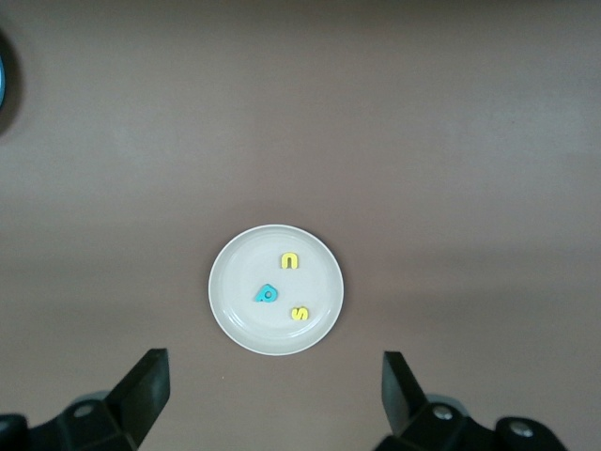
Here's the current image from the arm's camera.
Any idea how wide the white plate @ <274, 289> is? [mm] 198 mm
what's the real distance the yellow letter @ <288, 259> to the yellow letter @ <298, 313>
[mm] 83 mm
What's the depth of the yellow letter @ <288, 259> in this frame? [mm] 545 mm
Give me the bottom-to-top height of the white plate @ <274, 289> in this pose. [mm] 18 mm
